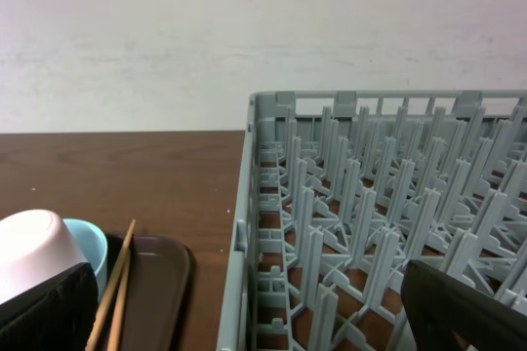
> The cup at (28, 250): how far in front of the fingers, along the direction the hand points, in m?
0.112 m ahead.
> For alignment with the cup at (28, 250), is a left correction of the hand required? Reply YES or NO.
YES
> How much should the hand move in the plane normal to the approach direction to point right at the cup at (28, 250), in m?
Move 0.156 m to the left and 0.074 m down.
